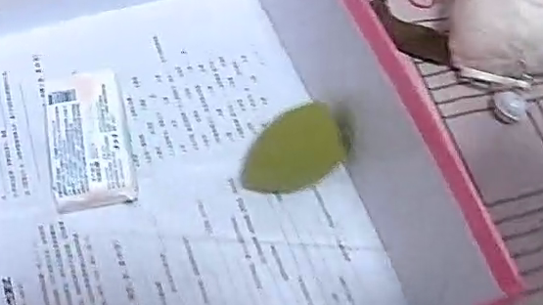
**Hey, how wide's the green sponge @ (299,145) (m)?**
0.06 metres.

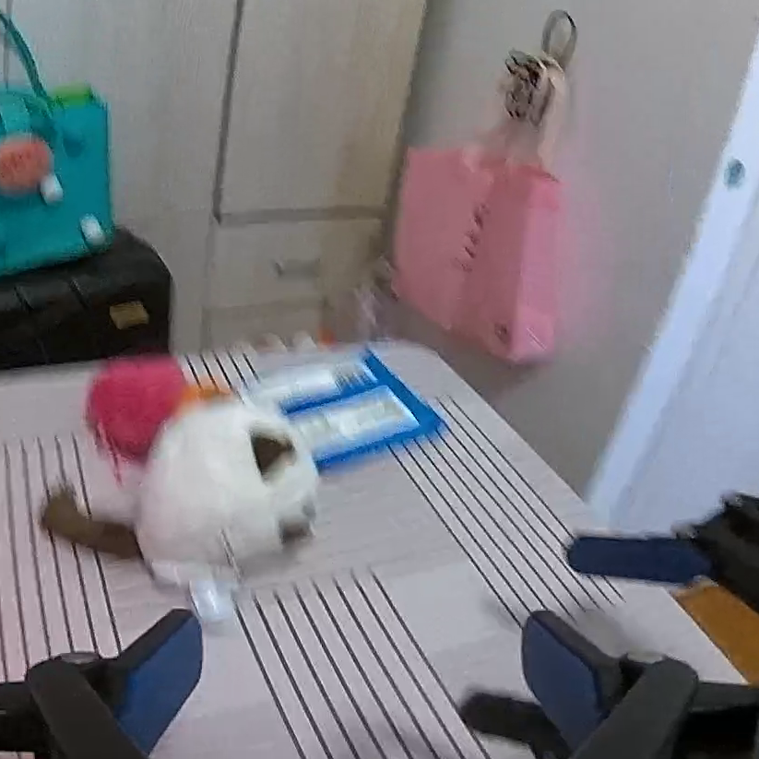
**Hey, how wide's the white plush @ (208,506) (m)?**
0.08 metres.

